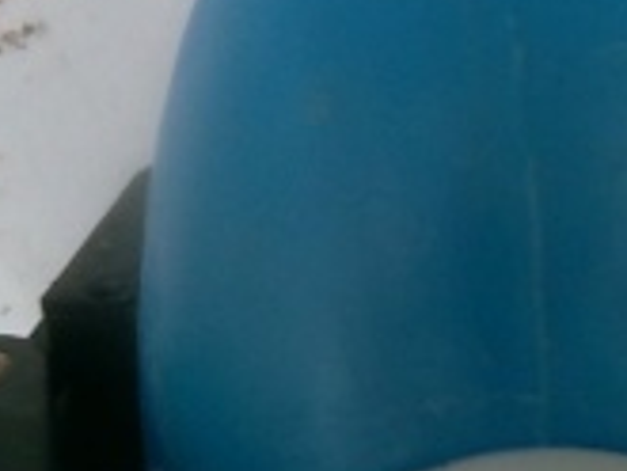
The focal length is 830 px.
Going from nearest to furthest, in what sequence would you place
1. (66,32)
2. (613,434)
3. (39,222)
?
(613,434)
(66,32)
(39,222)

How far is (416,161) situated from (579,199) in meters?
0.013

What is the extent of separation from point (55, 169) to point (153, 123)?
3.1 centimetres

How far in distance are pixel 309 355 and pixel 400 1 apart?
0.099ft

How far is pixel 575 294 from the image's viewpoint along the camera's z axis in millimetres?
63

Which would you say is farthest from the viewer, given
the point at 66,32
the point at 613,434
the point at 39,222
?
the point at 39,222

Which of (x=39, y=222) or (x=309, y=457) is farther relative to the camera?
(x=39, y=222)

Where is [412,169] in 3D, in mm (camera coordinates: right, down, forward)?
(8, -5, 65)

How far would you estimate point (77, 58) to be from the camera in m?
0.214

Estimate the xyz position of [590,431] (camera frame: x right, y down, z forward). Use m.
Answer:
(0.020, 0.014, 0.061)

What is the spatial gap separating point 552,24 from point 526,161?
0.012m

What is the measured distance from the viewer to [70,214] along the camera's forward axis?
0.762 feet

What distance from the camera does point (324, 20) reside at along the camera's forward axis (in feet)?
0.227

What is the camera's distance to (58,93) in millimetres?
218

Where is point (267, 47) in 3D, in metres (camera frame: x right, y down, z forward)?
(-0.004, -0.016, 0.071)

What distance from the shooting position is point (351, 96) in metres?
0.067

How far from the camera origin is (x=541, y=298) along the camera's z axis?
63 millimetres

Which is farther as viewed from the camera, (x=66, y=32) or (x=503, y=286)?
(x=66, y=32)

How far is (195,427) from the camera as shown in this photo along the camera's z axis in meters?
0.070

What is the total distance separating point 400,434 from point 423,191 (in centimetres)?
1.8

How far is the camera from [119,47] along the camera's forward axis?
21.2 cm

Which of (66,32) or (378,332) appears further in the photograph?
(66,32)
